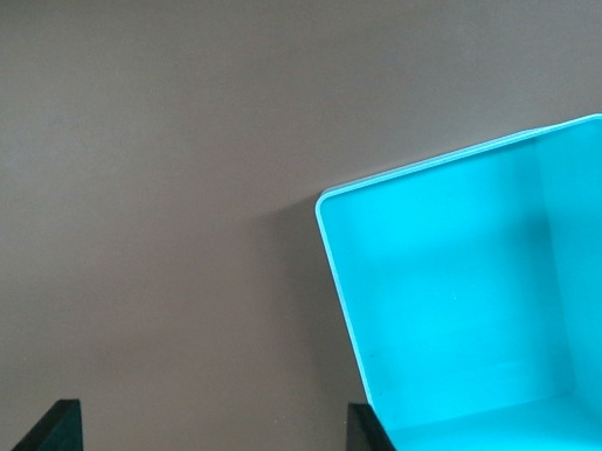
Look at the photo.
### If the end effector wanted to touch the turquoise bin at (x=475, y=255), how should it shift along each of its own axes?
Go 255 mm right, 16 mm up and 316 mm forward.

